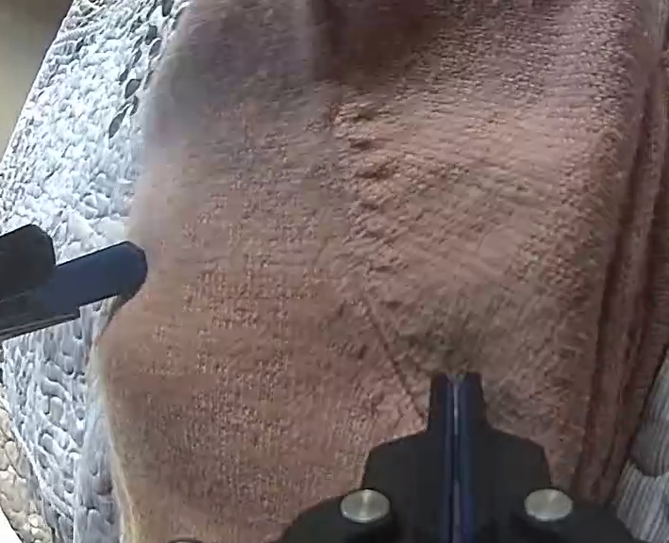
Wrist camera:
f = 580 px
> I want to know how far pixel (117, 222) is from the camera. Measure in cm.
Close to 43.0 centimeters.
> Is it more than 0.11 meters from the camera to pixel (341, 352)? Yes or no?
Yes
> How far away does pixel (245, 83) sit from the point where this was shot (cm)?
It's 18.5 centimeters away.
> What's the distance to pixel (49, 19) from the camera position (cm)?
It's roughly 130.1 centimeters from the lens.
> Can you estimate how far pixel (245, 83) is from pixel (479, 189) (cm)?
Close to 9.4 centimeters.
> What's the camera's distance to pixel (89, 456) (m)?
Looks like 0.365 meters.
